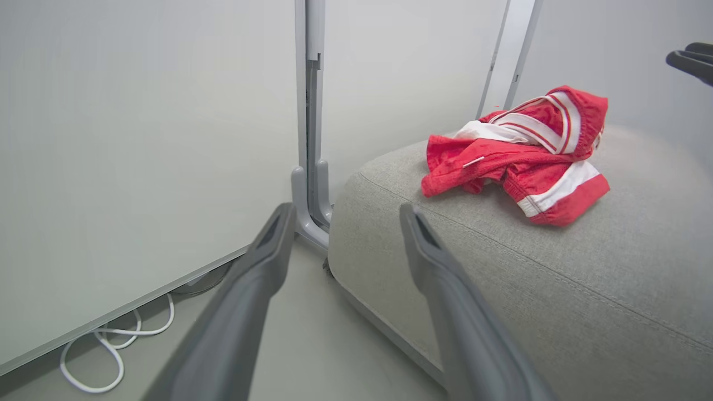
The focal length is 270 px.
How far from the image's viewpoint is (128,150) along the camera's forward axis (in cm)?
41.4

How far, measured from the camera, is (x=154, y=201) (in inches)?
18.46

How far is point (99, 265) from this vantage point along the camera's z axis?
0.44 meters

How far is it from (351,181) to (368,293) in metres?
0.20

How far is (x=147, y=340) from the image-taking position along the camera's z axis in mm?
515

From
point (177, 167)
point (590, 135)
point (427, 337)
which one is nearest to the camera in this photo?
point (590, 135)

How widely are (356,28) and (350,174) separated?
1.306 feet

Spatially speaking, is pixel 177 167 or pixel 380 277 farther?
pixel 177 167

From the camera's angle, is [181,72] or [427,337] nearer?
[427,337]

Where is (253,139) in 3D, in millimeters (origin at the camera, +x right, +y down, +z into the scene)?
(-216, -112, 568)

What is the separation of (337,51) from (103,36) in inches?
17.21

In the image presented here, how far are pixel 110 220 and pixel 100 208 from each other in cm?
2.6

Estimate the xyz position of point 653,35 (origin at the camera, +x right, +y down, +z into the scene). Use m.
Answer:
(0.981, -0.520, 0.829)

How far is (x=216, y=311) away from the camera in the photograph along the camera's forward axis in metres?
0.06

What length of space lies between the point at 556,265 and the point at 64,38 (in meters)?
0.64

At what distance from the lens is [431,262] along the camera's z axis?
7.3 cm

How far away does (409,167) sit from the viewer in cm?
44.6

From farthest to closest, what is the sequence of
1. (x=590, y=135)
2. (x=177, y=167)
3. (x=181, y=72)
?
1. (x=177, y=167)
2. (x=181, y=72)
3. (x=590, y=135)

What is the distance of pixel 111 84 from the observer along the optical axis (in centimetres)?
37.0

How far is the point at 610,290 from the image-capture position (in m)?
0.25

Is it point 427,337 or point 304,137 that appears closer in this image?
point 427,337

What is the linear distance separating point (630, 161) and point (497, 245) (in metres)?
0.42

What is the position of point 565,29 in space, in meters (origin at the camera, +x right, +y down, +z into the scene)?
(0.803, -0.628, 1.001)
